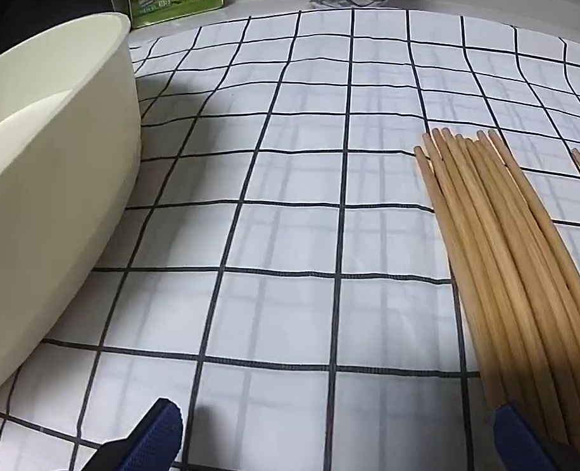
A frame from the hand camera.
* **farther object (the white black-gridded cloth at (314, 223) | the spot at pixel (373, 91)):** the spot at pixel (373, 91)
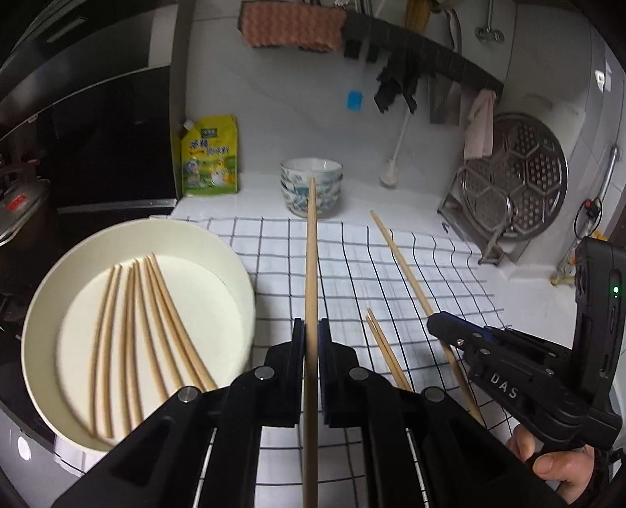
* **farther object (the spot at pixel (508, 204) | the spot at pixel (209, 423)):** the spot at pixel (508, 204)
